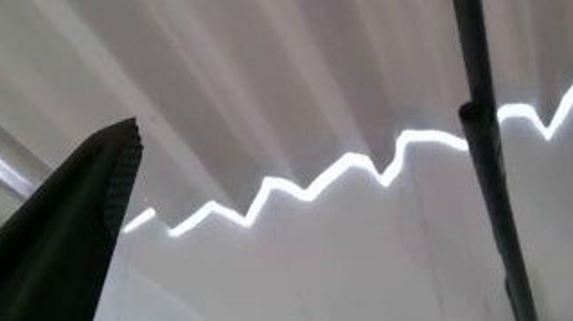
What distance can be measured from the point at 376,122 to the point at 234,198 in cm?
41.7

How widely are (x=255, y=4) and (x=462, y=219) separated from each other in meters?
0.641

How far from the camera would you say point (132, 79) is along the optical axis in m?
1.313

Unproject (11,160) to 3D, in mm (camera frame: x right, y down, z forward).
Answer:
(-677, 0, 1472)

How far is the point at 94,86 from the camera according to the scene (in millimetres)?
1317

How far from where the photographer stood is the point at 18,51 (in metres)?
1.227

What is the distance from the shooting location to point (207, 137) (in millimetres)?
1471

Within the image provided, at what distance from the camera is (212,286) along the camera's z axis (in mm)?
1424

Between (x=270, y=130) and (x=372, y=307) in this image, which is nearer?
(x=372, y=307)

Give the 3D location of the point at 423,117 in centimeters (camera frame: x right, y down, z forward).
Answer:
(34.1, -10.9, 146.4)

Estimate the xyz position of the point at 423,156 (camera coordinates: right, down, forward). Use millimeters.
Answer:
(327, -9, 1404)

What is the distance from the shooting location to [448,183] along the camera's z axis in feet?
4.399

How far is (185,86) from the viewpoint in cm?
134.0

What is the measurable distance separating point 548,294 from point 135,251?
101.4cm

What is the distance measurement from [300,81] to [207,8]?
0.288 m

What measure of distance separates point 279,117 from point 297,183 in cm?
18.0

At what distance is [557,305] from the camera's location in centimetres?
110.6

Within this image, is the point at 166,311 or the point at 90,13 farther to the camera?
the point at 166,311

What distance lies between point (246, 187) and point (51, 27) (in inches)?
24.11

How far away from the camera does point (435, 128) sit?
143.7cm

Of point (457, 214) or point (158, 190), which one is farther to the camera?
point (158, 190)
